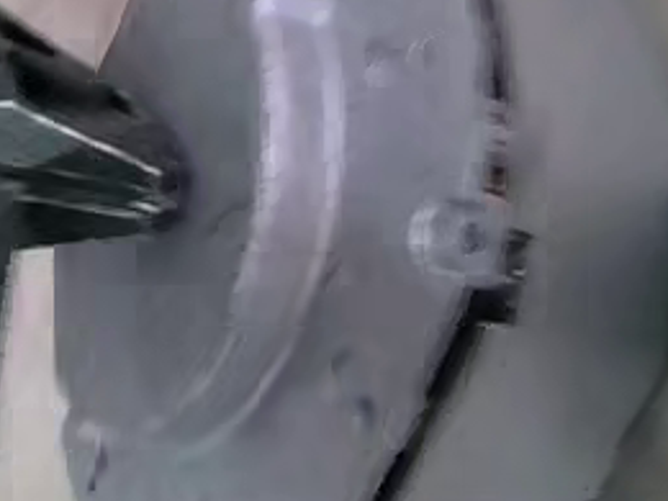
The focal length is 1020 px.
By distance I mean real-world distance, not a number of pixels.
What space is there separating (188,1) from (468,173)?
0.162 ft

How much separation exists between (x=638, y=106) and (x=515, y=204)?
2.0 centimetres

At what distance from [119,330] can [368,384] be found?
0.138ft

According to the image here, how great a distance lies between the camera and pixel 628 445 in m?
0.103

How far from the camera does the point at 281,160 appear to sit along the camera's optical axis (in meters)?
0.105

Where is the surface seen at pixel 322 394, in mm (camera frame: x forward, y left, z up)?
(99, 1, -13)

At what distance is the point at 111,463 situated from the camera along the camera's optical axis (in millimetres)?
126

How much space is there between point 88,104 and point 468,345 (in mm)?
50

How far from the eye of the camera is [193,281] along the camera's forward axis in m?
0.110

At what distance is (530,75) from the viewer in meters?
0.092

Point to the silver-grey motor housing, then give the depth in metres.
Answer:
[569, 247], 0.094 metres

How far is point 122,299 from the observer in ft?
0.413

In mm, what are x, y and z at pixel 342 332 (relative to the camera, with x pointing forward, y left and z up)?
(99, -1, -8)

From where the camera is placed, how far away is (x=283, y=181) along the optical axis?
4.05 inches

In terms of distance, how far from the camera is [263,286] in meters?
0.103
